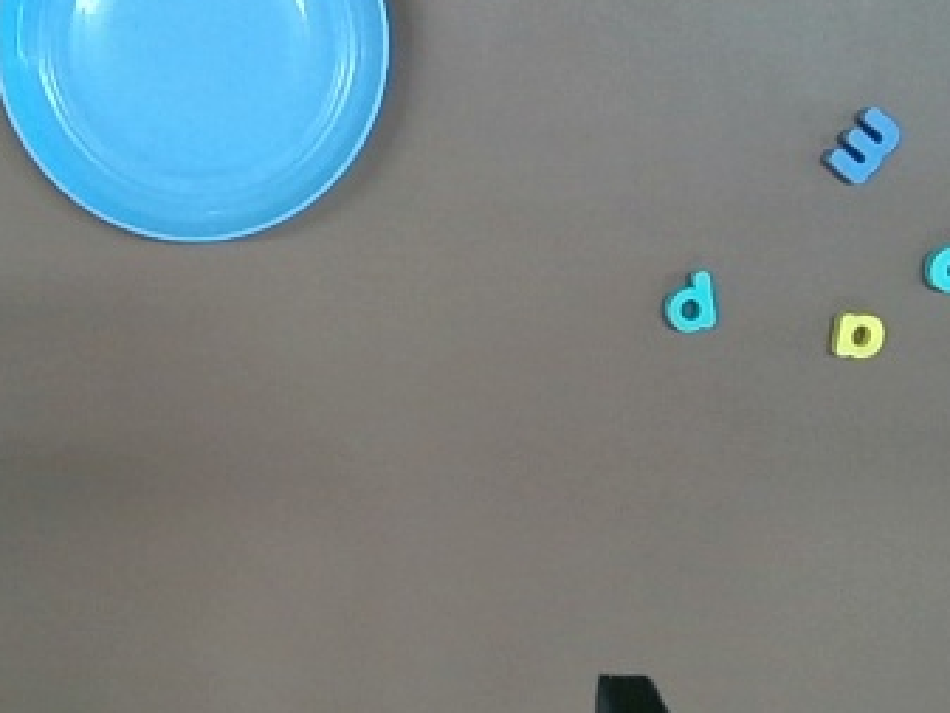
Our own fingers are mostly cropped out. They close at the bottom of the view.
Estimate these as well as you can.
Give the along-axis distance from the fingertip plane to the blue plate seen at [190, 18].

0.41 metres

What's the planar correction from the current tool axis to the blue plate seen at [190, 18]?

0.07 metres to the left, then 0.16 metres up

